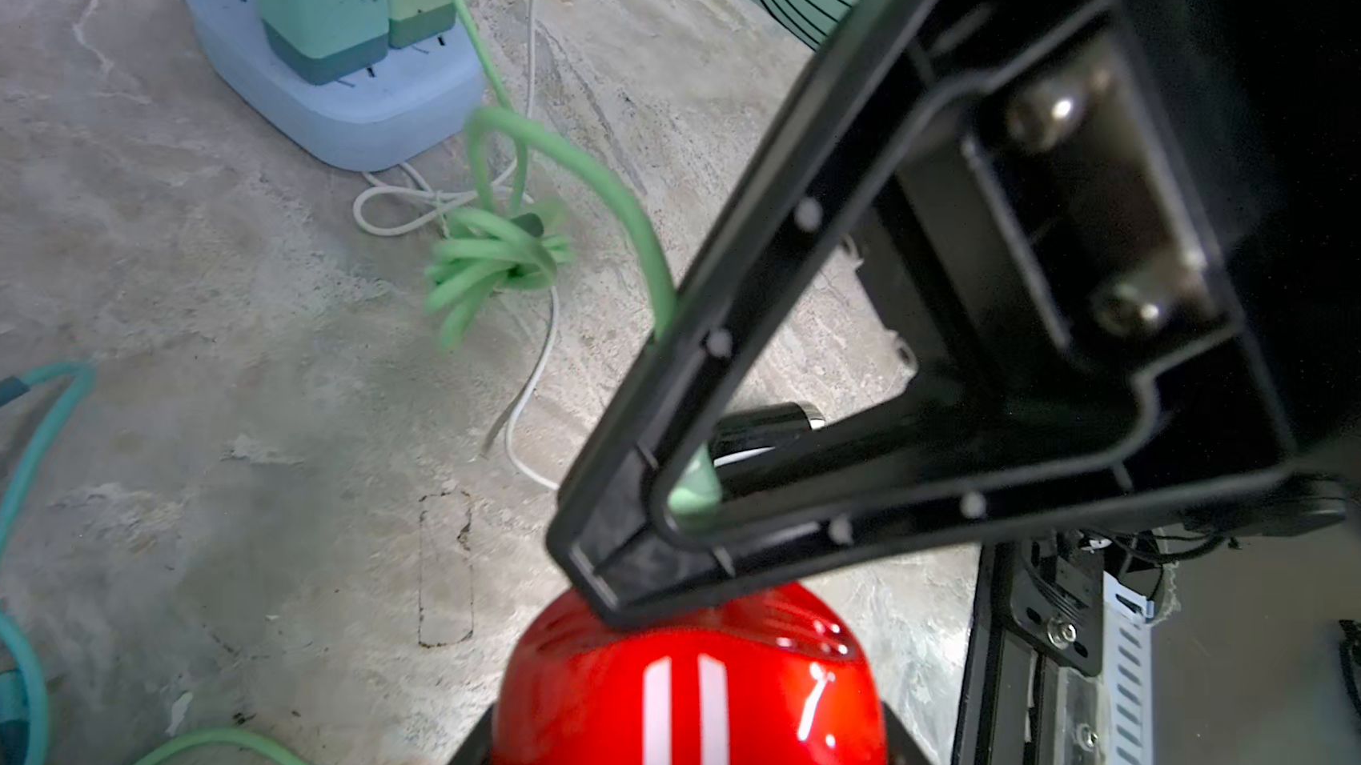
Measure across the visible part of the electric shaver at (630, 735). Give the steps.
Actual span ≈ 5.3 cm
Endpoints: (493, 735), (885, 735)
Span in pixels = 885 - 493 = 392 px
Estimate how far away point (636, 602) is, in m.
0.07
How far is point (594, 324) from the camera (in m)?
0.27
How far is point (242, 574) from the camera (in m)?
0.18
